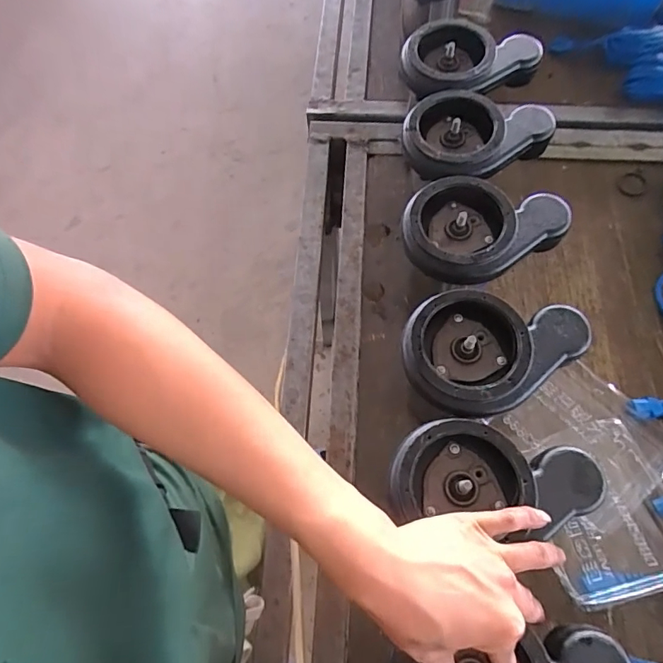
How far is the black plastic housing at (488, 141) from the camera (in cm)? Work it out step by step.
Edges: (401, 136), (555, 130)
Actual span ≈ 18.2 cm
Span in pixels = √((555 - 401)² + (136 - 130)²) = 154 px
Focal length ≈ 460 px
Depth = focal length × actual span / span in pixels = 460 × 18.2 / 154 = 54.4 cm
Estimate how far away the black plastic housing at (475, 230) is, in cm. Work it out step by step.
Edges: (404, 208), (559, 241)
Actual span ≈ 17.0 cm
Span in pixels = √((559 - 404)² + (241 - 208)²) = 158 px
Depth = focal length × actual span / span in pixels = 460 × 17.0 / 158 = 49.5 cm
